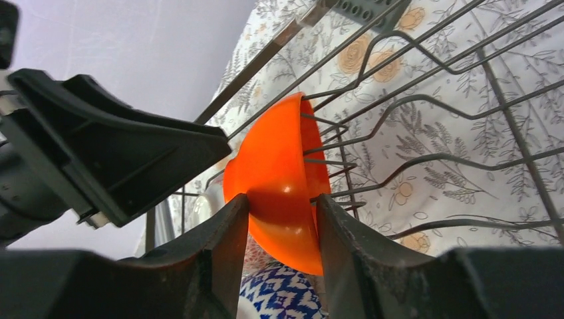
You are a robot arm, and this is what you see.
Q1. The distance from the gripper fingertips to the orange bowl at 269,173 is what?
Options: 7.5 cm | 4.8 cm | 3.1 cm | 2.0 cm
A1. 2.0 cm

